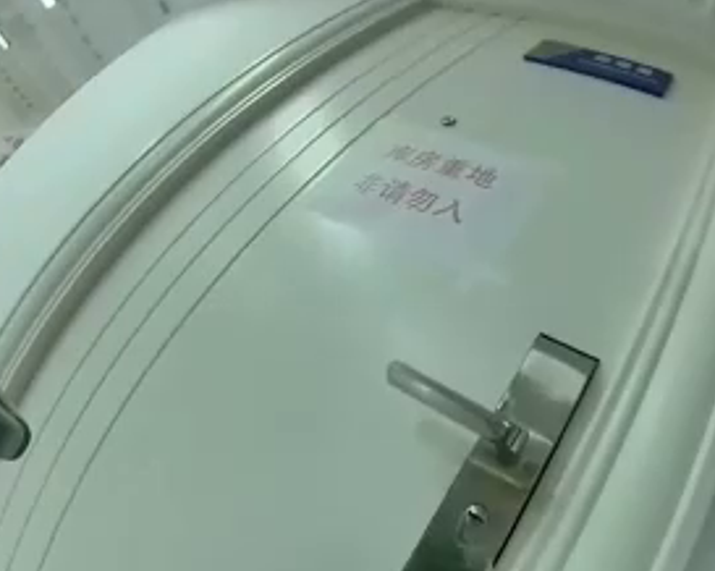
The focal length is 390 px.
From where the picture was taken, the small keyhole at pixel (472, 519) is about 11 in away.
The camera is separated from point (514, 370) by 14 in.
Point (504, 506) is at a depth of 11 in.
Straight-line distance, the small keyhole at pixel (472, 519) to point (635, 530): 5 in.
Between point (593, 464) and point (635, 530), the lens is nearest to point (635, 530).
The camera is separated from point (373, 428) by 15 in.
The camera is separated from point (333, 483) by 14 in.
